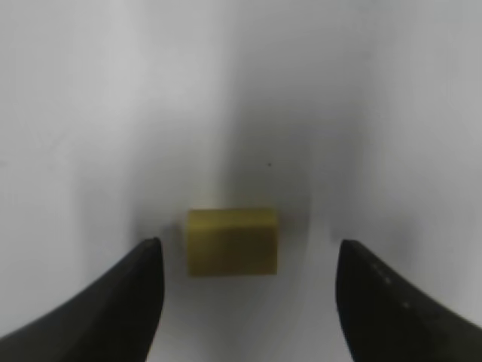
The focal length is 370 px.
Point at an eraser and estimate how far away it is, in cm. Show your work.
Location: (231, 241)
Edges: (185, 243), (277, 241)
Span in pixels = sqrt((277 - 185)^2 + (243 - 241)^2) = 92 px
Real span: about 3.1 cm
Distance = focal length * real span / span in pixels = 370 * 3.1 / 92 = 12.5 cm
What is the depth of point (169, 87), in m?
0.117
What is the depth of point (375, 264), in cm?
10.0
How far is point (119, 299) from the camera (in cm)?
8.4
